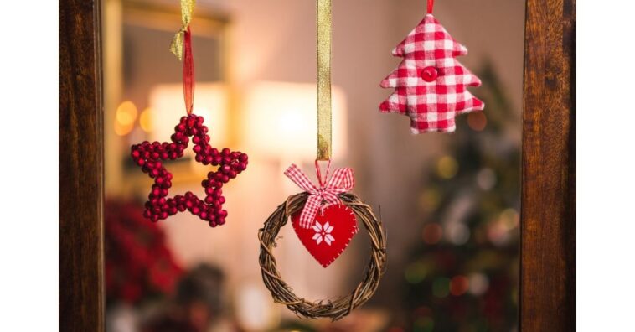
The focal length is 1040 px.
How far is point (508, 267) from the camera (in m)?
0.860
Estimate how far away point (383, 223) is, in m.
0.863
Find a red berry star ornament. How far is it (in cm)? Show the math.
Pixel: (176, 152)
Opposite edges: (188, 2), (193, 214)
Apparent size = √((193 − 188)² + (214 − 2)²) = 212 px
Physical size ≈ 17.4 cm
Depth = focal length × physical size / apparent size = 1040 × 17.4 / 212 = 85.4 cm
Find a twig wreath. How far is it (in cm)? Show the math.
Pixel: (340, 302)
Opposite edges: (260, 260), (385, 260)
Apparent size = 385 − 260 = 125 px
Physical size ≈ 10.2 cm
Depth = focal length × physical size / apparent size = 1040 × 10.2 / 125 = 84.9 cm
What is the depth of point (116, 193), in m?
0.890
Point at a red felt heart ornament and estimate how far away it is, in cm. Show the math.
Pixel: (327, 232)
Opposite edges: (307, 248), (353, 214)
Apparent size = √((353 − 307)² + (248 − 214)²) = 57 px
Physical size ≈ 4.7 cm
Depth = focal length × physical size / apparent size = 1040 × 4.7 / 57 = 85.8 cm
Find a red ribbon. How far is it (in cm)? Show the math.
Pixel: (188, 73)
Opposite edges: (188, 27), (188, 113)
Apparent size = 113 − 27 = 86 px
Physical size ≈ 7.2 cm
Depth = focal length × physical size / apparent size = 1040 × 7.2 / 86 = 87.1 cm
